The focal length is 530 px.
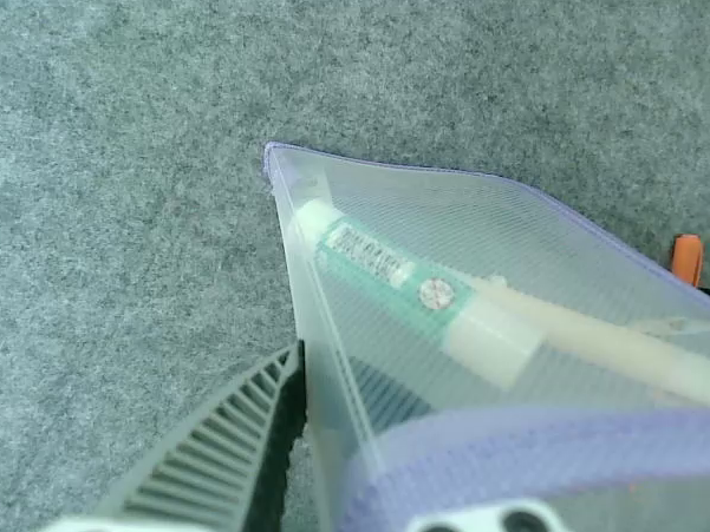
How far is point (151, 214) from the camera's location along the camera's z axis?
24.7 cm

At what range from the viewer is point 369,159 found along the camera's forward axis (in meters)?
0.264

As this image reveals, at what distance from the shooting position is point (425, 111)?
26.8 centimetres

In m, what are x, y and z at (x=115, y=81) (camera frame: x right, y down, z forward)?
(-0.107, -0.082, 0.239)

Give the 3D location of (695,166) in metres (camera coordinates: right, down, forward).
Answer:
(0.189, -0.055, 0.299)

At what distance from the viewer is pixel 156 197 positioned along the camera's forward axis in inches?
9.74

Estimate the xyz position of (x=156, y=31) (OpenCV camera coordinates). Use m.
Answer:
(-0.089, -0.105, 0.241)

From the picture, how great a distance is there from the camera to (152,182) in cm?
24.6

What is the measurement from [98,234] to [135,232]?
0.016 m

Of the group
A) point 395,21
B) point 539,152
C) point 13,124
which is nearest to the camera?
point 13,124

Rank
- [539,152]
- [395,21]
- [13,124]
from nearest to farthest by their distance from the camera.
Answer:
1. [13,124]
2. [395,21]
3. [539,152]

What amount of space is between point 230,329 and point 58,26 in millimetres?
154

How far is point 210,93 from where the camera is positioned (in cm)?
24.7

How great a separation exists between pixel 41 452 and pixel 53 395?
1.07 inches

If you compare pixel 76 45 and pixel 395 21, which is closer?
pixel 76 45

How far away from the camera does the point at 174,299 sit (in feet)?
0.828

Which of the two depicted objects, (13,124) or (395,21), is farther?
(395,21)

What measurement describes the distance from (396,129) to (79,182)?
150 mm

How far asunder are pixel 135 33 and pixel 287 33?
6.8 cm

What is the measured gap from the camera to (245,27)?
0.812 feet

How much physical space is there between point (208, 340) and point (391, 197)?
0.111m

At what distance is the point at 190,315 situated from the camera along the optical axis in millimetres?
254
